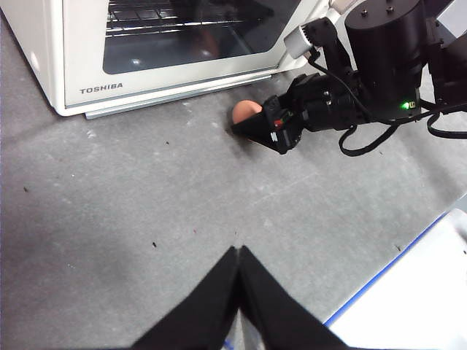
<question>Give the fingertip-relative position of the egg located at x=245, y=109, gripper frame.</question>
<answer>right 1 centimetre, up 0 centimetres, forward 32 centimetres</answer>
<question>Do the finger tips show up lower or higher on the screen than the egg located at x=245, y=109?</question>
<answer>lower</answer>
